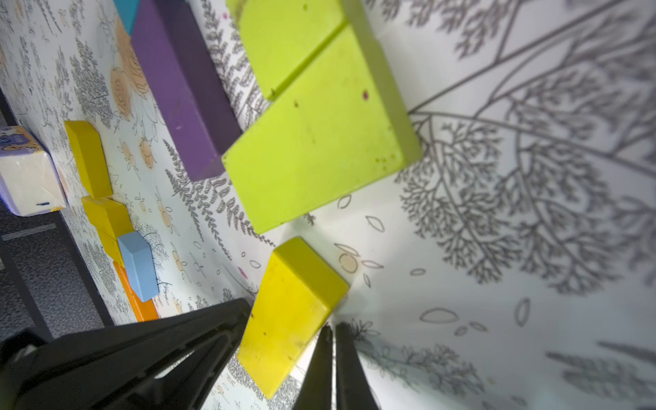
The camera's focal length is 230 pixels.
- What width must the gripper clear to close on the light blue block @ (x=135, y=248)? Roughly is fine. Tell me briefly.
- 25 millimetres or so.
- Give the depth of the green block @ (x=333, y=137) relative to the camera. Roughly is fine. Answer in a sentence.
- It's 56 millimetres away.
- Next: overall length of the light blue block @ (x=135, y=248). Roughly is fine. Answer in a sentence.
- That's around 65 millimetres.
- Find the real distance, not the image one, between the long yellow block @ (x=304, y=289) and the light blue block @ (x=135, y=248). Roughly is fine. Answer in a sentence.
- I'd say 205 millimetres.
